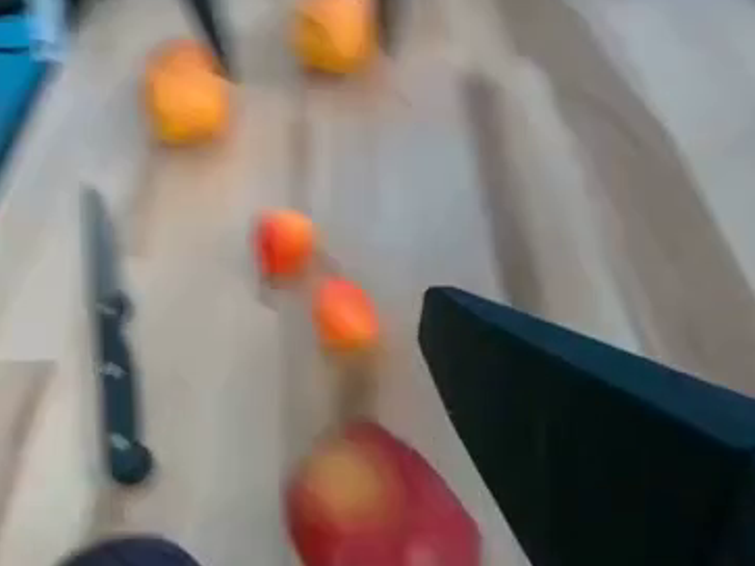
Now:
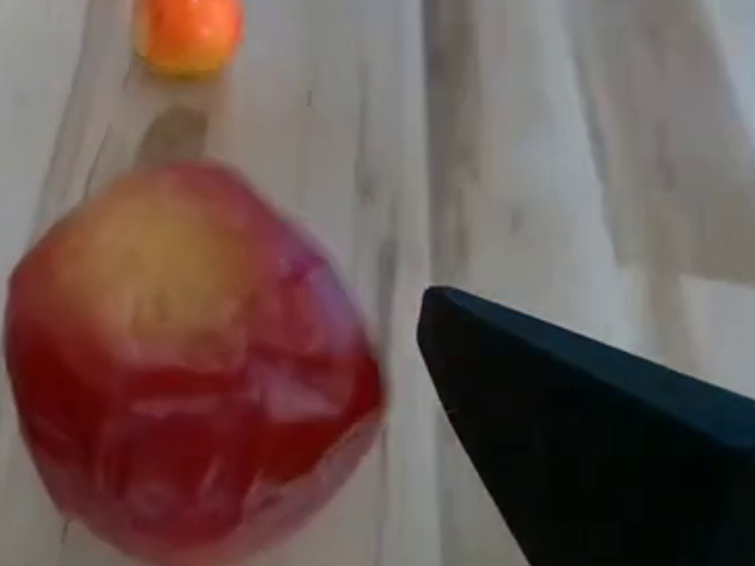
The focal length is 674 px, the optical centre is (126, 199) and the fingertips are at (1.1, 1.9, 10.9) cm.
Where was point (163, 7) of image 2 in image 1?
[329, 321]
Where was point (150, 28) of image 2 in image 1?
[324, 332]
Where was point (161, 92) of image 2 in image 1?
[339, 367]
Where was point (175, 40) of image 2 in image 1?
[340, 340]
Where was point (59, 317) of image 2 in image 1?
[311, 511]
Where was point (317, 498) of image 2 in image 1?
out of view
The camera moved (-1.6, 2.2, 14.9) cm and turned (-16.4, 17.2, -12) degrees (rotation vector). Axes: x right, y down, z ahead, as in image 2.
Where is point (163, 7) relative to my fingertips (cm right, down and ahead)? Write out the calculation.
Match in image 1: (329, 321)
Lens distortion: small
With the camera's turn undone = (329, 321) rotated by (16.4, -17.2, 12) degrees = (111, 142)
Shift in y = 142 - 7 = 135 px
Pixels from centre = 142 - 199 = -57 px
Depth = (focal length * move down - pixels from centre * move ahead) / shift = (674 * 2.2 - (-57) * 14.9) / 135 = (1482.8 - (-849.3)) / 135 = 2332.1 / 135 = 17.3 cm
Right of the camera = (x - centre x) * depth / focal length = (163 - 126) * 17.3 / 674 = 0.9 cm
Down from the camera = (y - centre y) * depth / focal length = (7 - 199) * 17.3 / 674 = -4.9 cm
Offset = (right, down, depth) - fingertips = (0.9, -4.9, 17.3) - (1.1, 1.9, 10.9) = (-0.2, -6.8, 6.4) cm
Between the fingers? no
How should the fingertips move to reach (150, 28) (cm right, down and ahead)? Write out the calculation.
Match in image 1: (324, 332)
Lens distortion: small
With the camera's turn undone = (324, 332) rotated by (16.4, -17.2, 12) degrees = (104, 151)
Shift in y = 151 - 28 = 123 px
Pixels from centre = 151 - 199 = -48 px
Depth = (focal length * move down - pixels from centre * move ahead) / shift = (674 * 2.2 - (-48) * 14.9) / 123 = (1482.8 - (-715.2)) / 123 = 2198 / 123 = 17.9 cm
Right of the camera = (x - centre x) * depth / focal length = (150 - 126) * 17.9 / 674 = 0.6 cm
Down from the camera = (y - centre y) * depth / focal length = (28 - 199) * 17.9 / 674 = -4.5 cm
Offset = (right, down, depth) - fingertips = (0.6, -4.5, 17.9) - (1.1, 1.9, 10.9) = (-0.5, -6.4, 7.0) cm
Between the fingers? no
